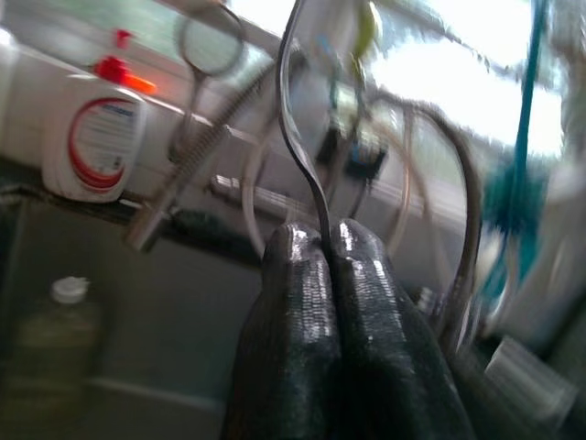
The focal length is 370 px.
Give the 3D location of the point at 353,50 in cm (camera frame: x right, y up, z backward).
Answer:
(6.3, 18.3, -39.1)

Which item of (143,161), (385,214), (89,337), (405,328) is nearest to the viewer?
(405,328)

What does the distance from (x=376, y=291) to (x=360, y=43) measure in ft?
1.268

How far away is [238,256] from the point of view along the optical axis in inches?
17.09

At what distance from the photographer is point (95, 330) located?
1.261ft

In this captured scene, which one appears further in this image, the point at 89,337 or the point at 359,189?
the point at 359,189

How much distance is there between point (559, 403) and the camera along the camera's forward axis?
0.357m

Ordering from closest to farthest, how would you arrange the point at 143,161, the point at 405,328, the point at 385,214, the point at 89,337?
the point at 405,328 < the point at 89,337 < the point at 143,161 < the point at 385,214

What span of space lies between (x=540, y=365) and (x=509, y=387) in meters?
0.061

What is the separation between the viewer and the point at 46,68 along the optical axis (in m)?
0.405

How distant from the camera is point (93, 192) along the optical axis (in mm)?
393

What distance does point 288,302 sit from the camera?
2.47 inches

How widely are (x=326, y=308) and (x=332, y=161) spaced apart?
394 millimetres

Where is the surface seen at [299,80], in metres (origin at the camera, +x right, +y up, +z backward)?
(0.005, 0.157, -0.407)

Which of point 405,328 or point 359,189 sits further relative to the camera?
point 359,189

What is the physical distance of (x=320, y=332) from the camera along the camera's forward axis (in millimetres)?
59

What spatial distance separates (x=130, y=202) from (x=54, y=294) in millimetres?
127

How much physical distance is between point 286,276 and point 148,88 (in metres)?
0.449

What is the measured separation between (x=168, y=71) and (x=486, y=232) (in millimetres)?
425

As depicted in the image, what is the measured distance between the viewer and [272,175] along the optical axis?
1.545 feet

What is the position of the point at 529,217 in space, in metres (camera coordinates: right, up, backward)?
(0.221, 0.002, -0.340)

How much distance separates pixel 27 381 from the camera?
1.185 ft

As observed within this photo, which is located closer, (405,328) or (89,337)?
(405,328)
